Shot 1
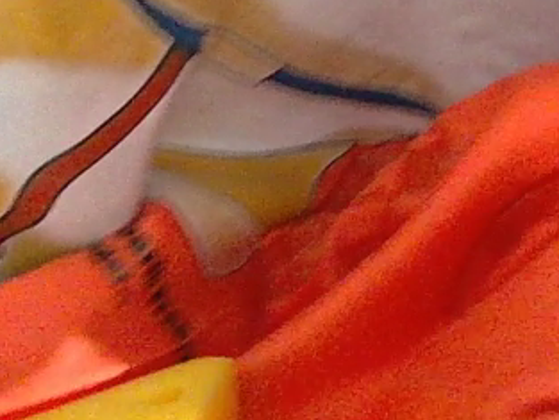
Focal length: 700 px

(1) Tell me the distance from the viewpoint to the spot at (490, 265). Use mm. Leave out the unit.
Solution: 73
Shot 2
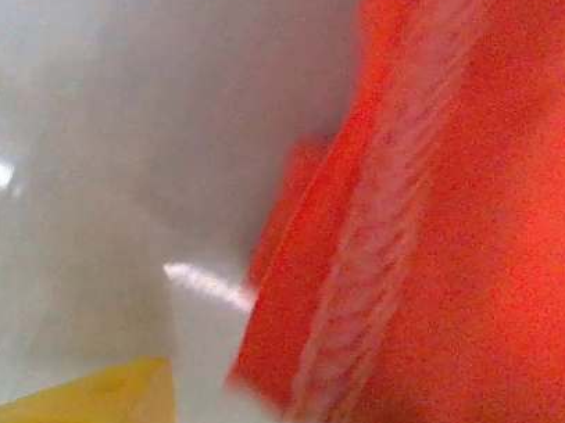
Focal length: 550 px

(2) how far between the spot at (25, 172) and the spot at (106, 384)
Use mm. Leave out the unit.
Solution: 33
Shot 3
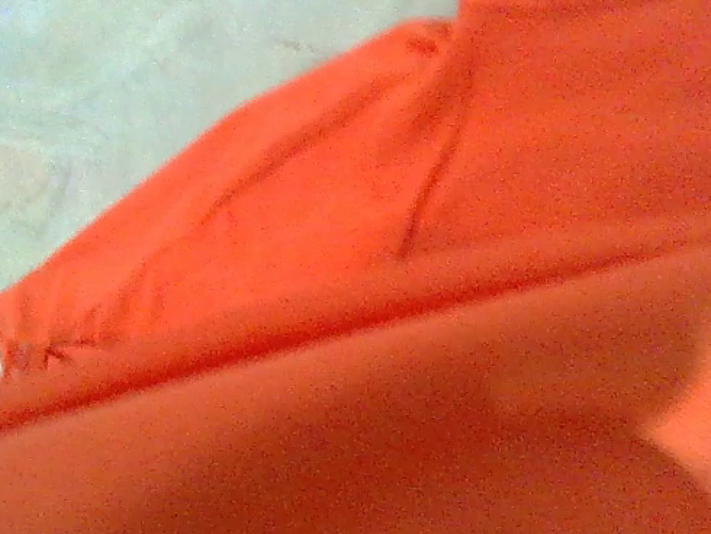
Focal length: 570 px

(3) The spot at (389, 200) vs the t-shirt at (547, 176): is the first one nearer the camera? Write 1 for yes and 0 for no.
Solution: 0
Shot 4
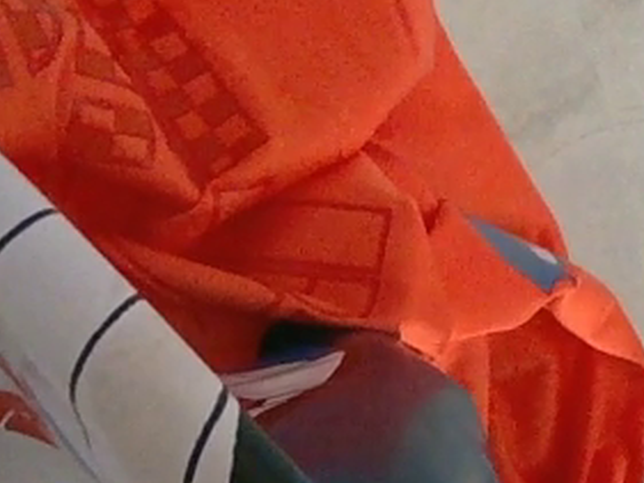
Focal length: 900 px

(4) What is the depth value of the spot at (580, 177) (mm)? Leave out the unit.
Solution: 363
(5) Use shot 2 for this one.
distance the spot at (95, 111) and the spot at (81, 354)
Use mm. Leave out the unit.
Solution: 44
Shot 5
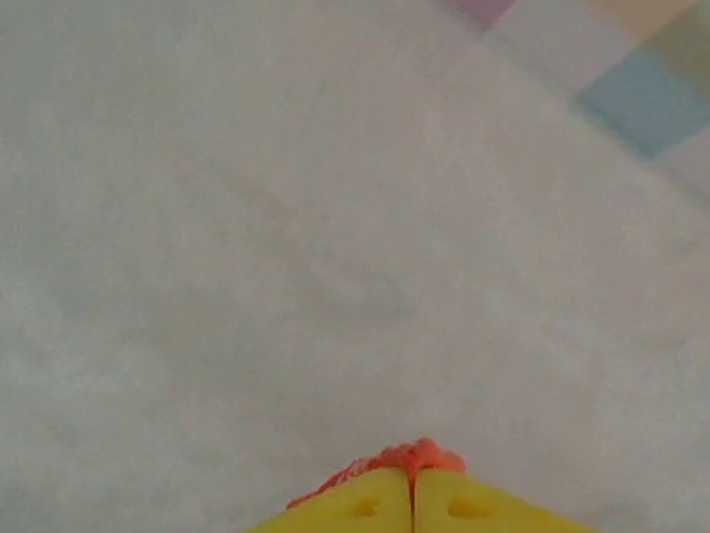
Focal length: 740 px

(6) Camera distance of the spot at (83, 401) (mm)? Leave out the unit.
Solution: 370
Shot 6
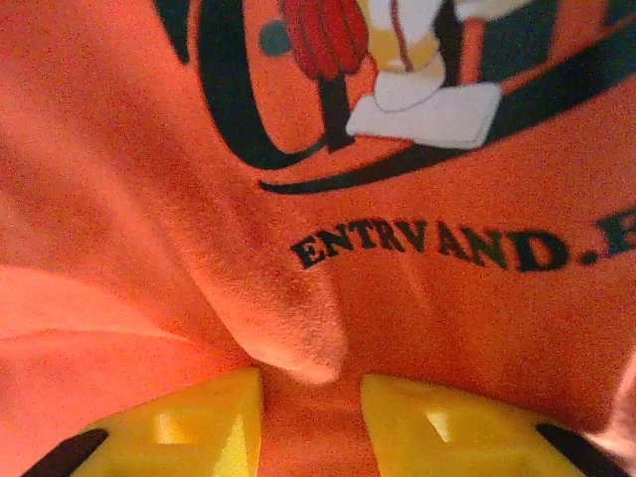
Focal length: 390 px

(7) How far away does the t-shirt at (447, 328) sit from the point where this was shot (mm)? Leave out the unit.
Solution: 71
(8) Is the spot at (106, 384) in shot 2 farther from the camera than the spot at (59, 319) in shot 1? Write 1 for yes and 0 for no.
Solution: 0
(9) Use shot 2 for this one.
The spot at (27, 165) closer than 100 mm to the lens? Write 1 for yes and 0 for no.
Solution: 1
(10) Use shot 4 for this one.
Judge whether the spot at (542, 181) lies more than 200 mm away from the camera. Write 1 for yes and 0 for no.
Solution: 1
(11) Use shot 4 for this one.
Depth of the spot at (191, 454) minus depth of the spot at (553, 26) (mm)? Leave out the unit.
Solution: -273
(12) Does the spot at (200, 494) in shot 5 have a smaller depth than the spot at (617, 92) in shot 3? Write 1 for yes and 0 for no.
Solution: 0
